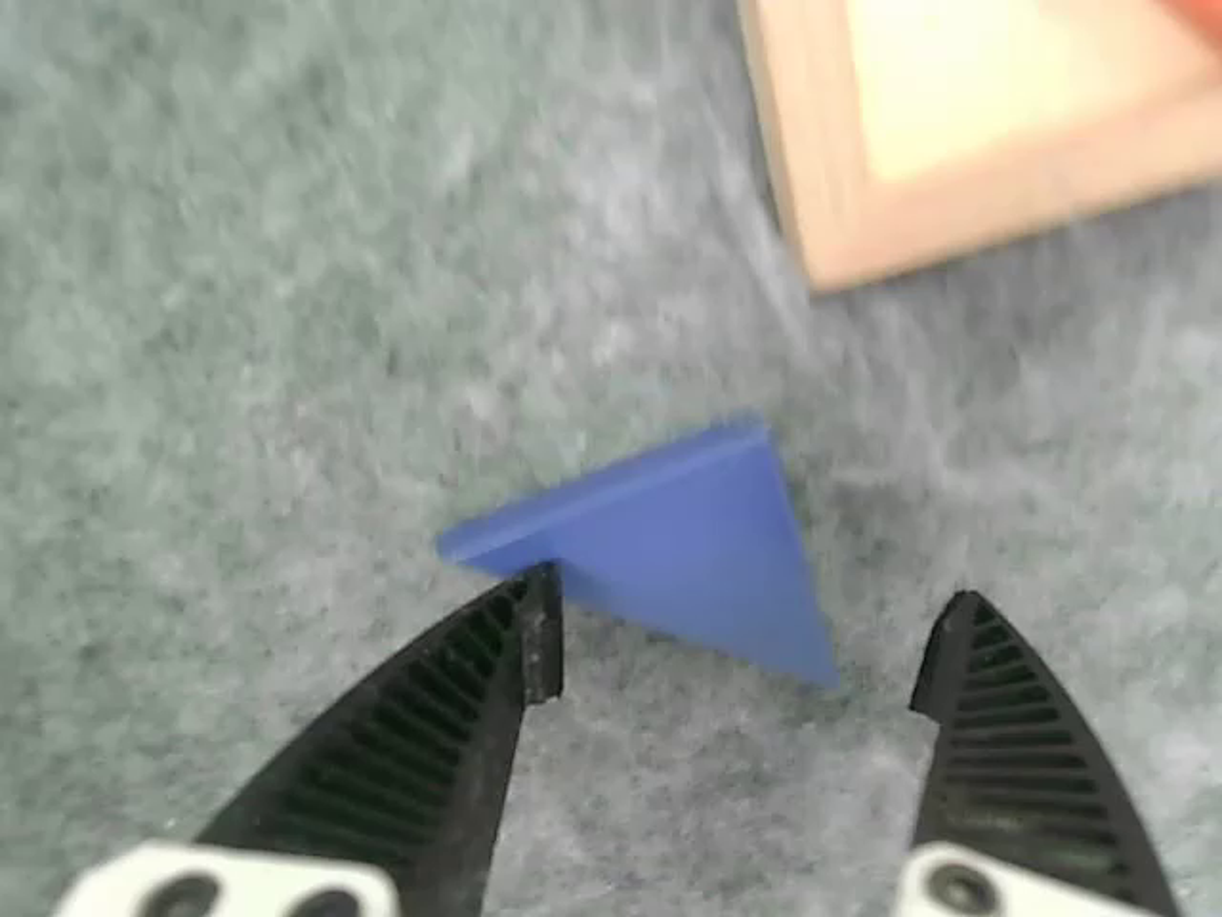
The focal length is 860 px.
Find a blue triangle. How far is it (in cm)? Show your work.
Location: (676, 539)
Opposite edges: (635, 621), (698, 435)
Apparent size = sqrt((698 - 635)**2 + (621 - 435)**2) = 196 px
True size ~ 3.0 cm
Distance from the camera = focal length * true size / apparent size = 860 * 3.0 / 196 = 13.2 cm
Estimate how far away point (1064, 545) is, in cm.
14.2
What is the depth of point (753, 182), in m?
0.111
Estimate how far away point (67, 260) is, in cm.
10.5
